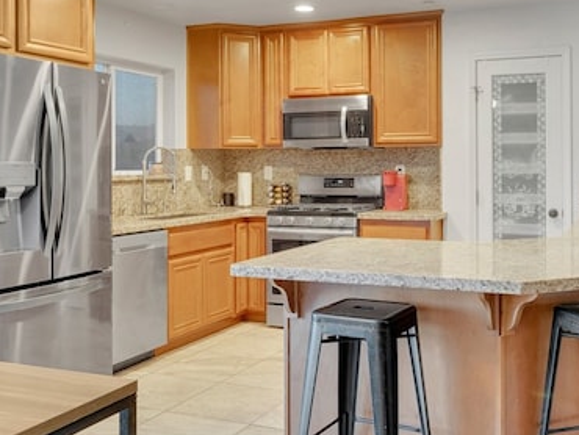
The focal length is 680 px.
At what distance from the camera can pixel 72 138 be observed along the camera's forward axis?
3494mm

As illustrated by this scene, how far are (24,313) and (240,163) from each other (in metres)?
2.91

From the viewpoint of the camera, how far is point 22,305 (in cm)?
331

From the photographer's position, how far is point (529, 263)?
2361mm

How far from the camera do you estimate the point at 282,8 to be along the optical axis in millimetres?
4793

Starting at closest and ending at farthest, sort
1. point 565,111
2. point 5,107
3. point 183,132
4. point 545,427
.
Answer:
1. point 545,427
2. point 5,107
3. point 565,111
4. point 183,132

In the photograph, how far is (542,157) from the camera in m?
4.56

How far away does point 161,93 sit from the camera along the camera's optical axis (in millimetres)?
5515

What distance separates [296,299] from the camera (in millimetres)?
2705

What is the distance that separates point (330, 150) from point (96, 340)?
2565 mm

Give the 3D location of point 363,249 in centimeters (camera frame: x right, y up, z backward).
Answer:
(31, -13, -281)

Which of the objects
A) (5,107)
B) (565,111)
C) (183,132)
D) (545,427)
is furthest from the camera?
(183,132)

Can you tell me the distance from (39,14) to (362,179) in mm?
2754

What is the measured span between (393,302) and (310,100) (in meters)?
3.04

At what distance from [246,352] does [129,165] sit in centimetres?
167

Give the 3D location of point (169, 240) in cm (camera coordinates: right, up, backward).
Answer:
(-76, -14, -455)

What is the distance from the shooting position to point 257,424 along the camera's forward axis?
132 inches

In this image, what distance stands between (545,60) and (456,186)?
1.09m

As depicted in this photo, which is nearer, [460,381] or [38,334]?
[460,381]

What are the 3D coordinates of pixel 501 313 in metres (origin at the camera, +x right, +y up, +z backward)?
(0.73, -0.33, -2.32)

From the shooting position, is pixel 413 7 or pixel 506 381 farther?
pixel 413 7

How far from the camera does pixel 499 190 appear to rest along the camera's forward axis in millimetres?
4740

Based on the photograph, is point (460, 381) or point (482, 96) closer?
point (460, 381)
